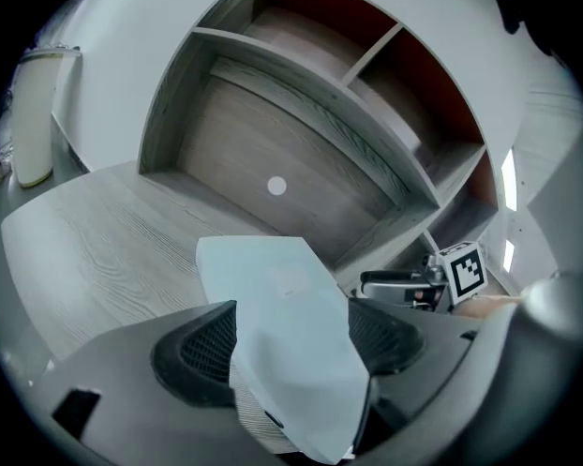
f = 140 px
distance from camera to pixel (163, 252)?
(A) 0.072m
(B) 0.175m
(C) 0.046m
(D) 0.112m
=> (B) 0.175m
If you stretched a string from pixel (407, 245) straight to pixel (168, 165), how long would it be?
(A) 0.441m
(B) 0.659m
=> (B) 0.659m
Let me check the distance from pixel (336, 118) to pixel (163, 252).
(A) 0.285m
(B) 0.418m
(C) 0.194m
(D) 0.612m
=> (B) 0.418m
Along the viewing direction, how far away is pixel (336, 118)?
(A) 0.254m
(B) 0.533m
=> (A) 0.254m
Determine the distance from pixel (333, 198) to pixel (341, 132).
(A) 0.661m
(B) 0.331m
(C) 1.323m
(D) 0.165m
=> (D) 0.165m
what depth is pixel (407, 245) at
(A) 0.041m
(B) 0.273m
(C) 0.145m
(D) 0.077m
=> (B) 0.273m
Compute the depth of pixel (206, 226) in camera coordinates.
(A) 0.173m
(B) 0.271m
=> (B) 0.271m
